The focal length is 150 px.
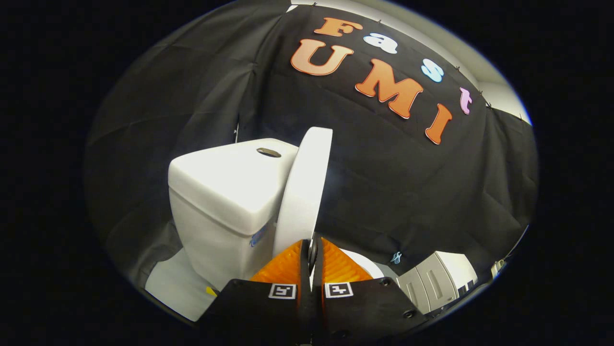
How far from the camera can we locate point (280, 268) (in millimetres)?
93

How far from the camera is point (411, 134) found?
2.936ft

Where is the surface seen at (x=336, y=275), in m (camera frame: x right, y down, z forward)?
(0.017, 0.077, 0.083)

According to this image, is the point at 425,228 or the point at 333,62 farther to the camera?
the point at 425,228

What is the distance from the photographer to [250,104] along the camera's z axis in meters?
1.004

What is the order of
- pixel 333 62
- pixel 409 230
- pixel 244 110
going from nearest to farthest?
1. pixel 333 62
2. pixel 244 110
3. pixel 409 230

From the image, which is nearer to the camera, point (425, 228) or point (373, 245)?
point (425, 228)

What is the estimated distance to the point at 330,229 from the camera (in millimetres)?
1353

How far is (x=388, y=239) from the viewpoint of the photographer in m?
1.273

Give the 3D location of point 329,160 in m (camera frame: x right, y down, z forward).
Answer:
(0.131, -0.128, 1.094)

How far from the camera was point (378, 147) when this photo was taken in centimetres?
98.5

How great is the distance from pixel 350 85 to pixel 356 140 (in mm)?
449

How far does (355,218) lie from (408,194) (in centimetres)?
51.2

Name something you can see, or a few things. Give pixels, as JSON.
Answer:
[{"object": "flush button", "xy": [268, 153]}, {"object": "toilet lid", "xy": [303, 192]}, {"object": "white tank", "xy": [225, 192]}]

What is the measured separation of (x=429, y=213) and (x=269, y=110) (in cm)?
168.7

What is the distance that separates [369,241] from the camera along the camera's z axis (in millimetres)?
1331

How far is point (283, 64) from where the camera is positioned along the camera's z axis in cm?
85.3

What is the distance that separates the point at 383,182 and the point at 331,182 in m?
0.402
